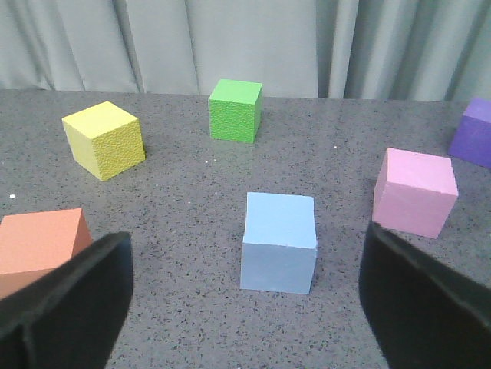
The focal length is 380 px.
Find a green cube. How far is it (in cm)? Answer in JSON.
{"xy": [235, 103], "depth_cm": 47.5}
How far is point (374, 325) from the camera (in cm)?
9.7
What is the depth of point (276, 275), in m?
0.314
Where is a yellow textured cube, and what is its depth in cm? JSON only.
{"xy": [103, 132], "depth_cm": 41.1}
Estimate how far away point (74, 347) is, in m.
0.075
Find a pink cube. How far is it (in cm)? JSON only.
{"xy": [415, 196], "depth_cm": 35.7}
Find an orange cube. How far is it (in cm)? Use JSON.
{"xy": [38, 241], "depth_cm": 28.6}
